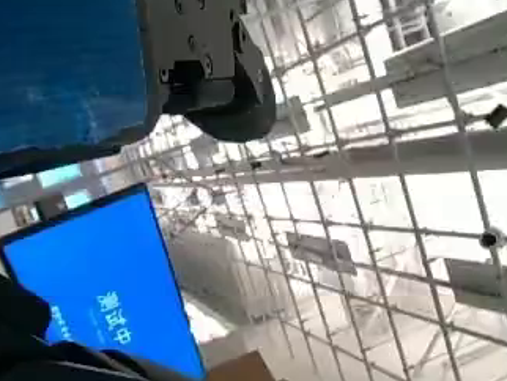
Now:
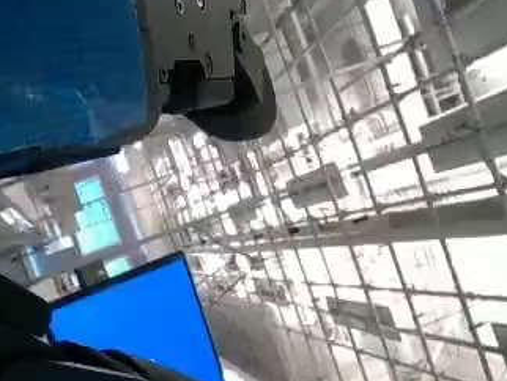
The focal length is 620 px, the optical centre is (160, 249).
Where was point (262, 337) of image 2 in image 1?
[222, 271]
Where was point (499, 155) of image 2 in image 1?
[462, 91]
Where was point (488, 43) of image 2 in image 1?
out of view
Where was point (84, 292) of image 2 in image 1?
[43, 224]
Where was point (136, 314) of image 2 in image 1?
[97, 248]
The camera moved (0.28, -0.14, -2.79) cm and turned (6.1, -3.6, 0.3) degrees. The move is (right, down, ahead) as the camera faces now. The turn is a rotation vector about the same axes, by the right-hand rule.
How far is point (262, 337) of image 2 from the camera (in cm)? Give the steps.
In image 1: (222, 271)
Lens distortion: small
Without the rotation = (222, 271) rotated by (-6.1, 3.6, -0.3) degrees = (263, 338)
Shift in x = 263 - 262 = 1 px, too small to triangulate
Depth ≈ 597.5 cm
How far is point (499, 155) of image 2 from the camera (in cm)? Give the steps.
In image 1: (462, 91)
Lens distortion: small
Without the rotation = (462, 91) rotated by (-6.1, 3.6, -0.3) degrees = (504, 154)
Shift in x = 504 - 499 = 5 px, too small to triangulate
Depth ≈ 294.0 cm
